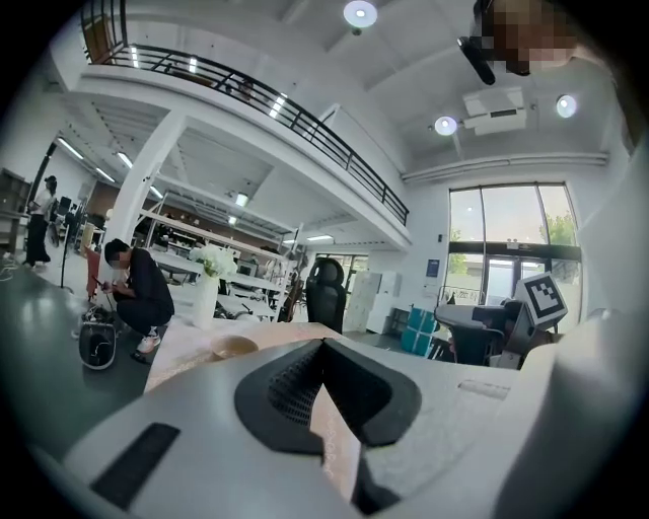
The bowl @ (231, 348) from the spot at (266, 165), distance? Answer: approx 2727 mm
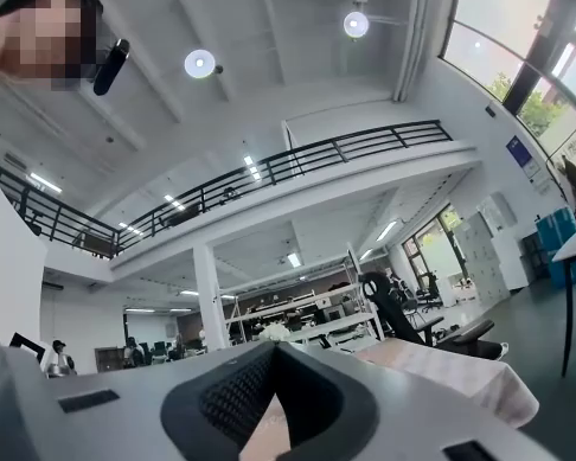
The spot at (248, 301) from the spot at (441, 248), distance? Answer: approx 6570 mm
